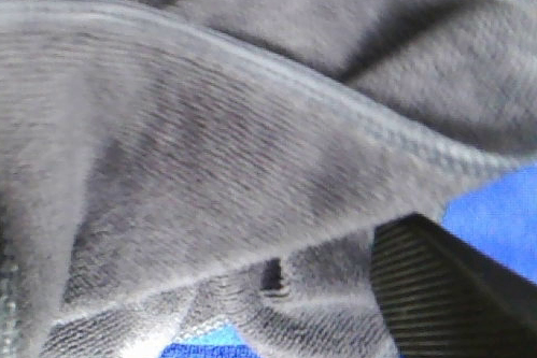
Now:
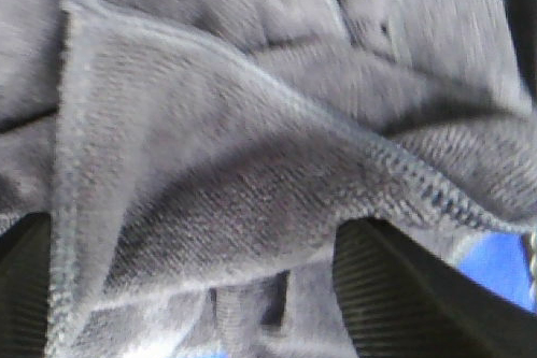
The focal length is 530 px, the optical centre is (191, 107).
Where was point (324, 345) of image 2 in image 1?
[332, 297]
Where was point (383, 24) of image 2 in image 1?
out of view
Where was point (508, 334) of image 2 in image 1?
on the gripper
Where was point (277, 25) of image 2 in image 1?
out of view
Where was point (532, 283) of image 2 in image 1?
out of view
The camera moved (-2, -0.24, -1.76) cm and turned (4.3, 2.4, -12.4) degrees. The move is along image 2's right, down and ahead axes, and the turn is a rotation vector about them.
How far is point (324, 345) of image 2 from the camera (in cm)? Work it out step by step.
Same point in image 1: (332, 297)
Lens distortion: small
Without the rotation = (332, 297) rotated by (-4.3, -2.4, 12.4) degrees = (264, 365)
Disparity in x = 264 - 324 = -60 px
Pixels from centre = 264 - 191 = 73 px
Depth = (focal length * move right - pixels from centre * move ahead) / disparity = (530 * (-2) - 73 * (-1.76)) / (-60) = (-1060 - (-128.48)) / (-60) = -931.52 / (-60) = 15.5 cm
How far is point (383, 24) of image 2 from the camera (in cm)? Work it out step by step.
Same point in image 1: out of view, so can't triangulate
Depth by eye ≈ 15.6 cm
